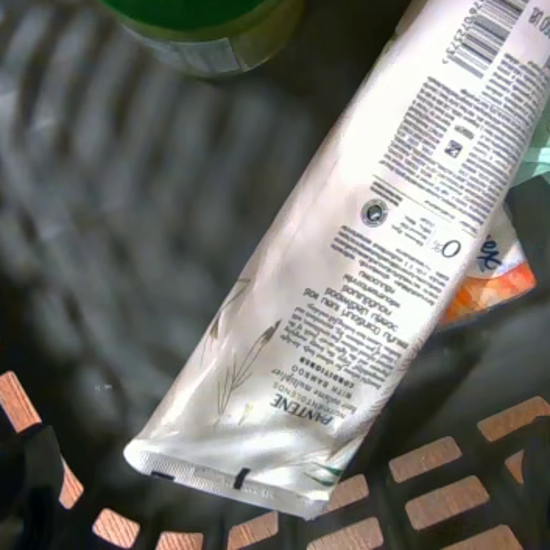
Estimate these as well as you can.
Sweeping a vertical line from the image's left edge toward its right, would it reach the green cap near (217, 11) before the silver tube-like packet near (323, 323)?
Yes

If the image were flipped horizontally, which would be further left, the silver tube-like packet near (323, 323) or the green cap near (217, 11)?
The silver tube-like packet

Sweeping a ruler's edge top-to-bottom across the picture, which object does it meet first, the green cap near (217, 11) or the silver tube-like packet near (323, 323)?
The green cap

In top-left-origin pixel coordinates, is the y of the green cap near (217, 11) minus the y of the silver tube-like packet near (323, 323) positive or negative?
Negative

